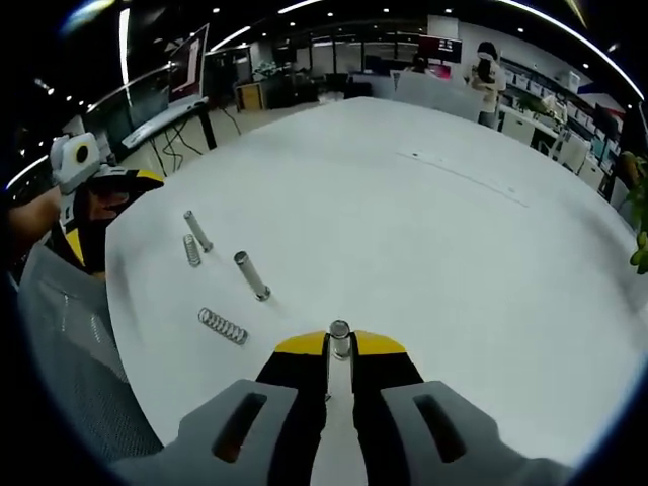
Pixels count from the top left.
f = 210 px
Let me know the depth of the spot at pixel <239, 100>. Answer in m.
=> 3.827 m
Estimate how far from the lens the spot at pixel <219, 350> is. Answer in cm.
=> 15.5 cm
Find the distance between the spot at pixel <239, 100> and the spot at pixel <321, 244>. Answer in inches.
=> 206.5 in
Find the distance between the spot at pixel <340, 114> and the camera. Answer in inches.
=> 25.8 in
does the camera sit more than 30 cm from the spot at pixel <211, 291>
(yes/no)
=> no
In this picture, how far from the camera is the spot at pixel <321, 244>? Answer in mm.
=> 239 mm
